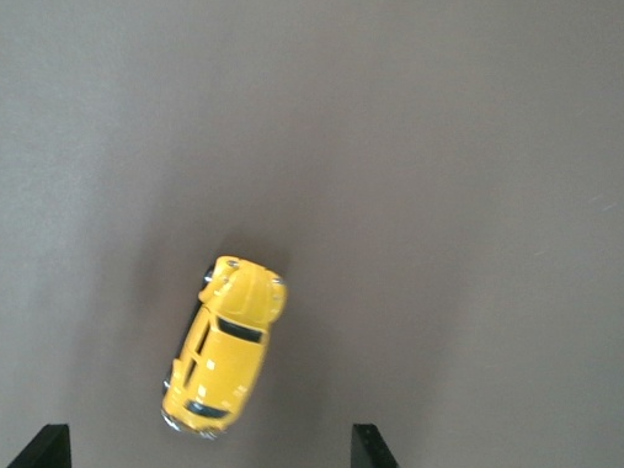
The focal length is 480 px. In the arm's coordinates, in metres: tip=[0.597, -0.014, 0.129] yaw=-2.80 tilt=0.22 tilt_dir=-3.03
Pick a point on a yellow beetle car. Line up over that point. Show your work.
Yellow beetle car: pixel (207, 387)
Where the gripper would land: (180, 327)
Offset right in the picture ≈ 0.011 m
Offset up in the picture ≈ -0.026 m
Picture right, in the arm's axes = (cos(yaw), sin(yaw)) = (cos(-2.80), sin(-2.80)) = (-0.942, -0.335)
Picture up, in the arm's axes = (-sin(yaw), cos(yaw)) = (0.335, -0.942)
Move = offset right × picture right + offset up × picture up = 0.011 × (-0.942, -0.335) + (-0.026) × (0.335, -0.942) = (-0.019, 0.021) m
New position = tip + move = (0.597, -0.014) + (-0.019, 0.021) = (0.578, 0.007) m
Distance to move = √((-0.019)² + 0.021²) = 0.028 m
Lined up already (within 0.02 m)? 0.028 ≥ 0.02, so no
